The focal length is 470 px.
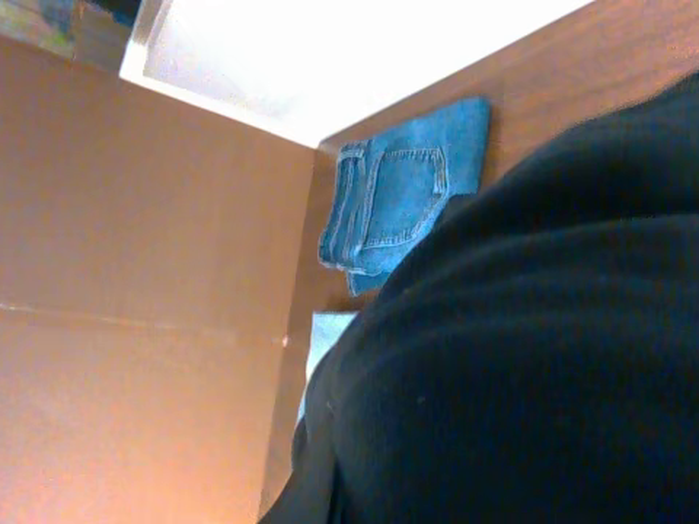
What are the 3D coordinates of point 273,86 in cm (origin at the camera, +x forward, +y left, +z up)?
(81.2, 13.1, 30.2)

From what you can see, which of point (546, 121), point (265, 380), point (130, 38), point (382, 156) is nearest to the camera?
point (546, 121)

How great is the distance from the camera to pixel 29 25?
74.1cm

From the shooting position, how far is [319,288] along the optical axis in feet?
2.89

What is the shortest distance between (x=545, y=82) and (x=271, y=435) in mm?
776

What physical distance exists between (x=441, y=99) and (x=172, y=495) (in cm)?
80.4

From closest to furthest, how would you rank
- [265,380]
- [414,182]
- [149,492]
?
[414,182] → [149,492] → [265,380]

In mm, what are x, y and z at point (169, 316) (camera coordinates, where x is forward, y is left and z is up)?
(849, 320, -97)

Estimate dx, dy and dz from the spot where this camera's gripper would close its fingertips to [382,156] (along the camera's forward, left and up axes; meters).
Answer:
(0.592, -0.046, 0.188)

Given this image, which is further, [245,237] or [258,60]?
[245,237]

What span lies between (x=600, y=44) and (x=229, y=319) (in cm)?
72.8

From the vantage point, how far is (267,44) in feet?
2.26

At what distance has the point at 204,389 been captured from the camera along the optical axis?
87.4 cm

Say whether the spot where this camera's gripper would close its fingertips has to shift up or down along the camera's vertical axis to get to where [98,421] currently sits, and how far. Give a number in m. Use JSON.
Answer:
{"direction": "down", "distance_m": 0.229}

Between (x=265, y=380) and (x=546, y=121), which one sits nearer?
(x=546, y=121)

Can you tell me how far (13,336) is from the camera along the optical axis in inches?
28.82

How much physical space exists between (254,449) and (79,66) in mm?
746

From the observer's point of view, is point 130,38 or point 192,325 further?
point 192,325

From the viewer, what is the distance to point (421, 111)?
0.72 meters

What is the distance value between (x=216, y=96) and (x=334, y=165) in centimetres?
25.1

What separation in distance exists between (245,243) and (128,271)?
0.21 metres

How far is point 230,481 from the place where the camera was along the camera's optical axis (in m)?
0.89

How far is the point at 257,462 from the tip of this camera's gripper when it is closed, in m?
0.91

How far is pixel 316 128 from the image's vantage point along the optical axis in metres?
0.95

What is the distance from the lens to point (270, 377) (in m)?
0.94

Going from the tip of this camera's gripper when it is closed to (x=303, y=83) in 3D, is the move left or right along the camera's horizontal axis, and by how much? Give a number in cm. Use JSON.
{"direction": "left", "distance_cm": 7.8}

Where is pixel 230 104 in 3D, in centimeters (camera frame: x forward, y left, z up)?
(90.1, 22.5, 30.1)
